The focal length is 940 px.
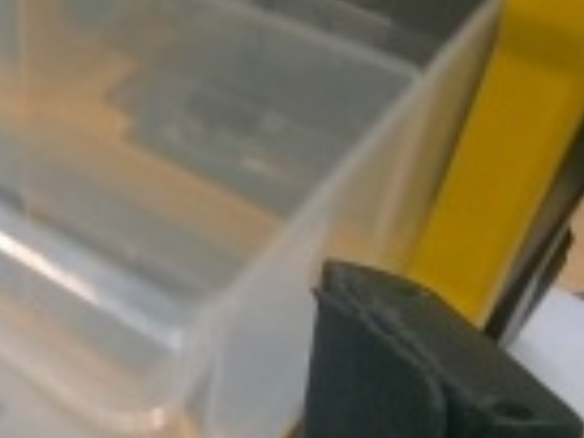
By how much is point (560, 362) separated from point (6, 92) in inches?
10.10

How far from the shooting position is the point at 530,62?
0.181 meters

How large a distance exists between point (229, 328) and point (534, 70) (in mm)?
99

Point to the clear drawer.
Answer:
[40,229]

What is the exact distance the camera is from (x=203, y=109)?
193 mm

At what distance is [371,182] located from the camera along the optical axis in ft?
0.504

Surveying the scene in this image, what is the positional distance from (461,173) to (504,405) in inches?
4.84

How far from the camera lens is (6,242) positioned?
0.365 feet

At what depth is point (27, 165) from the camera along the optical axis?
0.232m

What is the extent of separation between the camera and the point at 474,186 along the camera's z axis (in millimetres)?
200

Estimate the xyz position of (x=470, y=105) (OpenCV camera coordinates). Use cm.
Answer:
(3.2, -2.1, 19.6)

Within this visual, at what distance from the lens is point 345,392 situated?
0.099 metres

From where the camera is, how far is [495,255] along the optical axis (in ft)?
0.679

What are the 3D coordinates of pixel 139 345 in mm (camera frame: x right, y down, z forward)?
(-19, 15, 114)
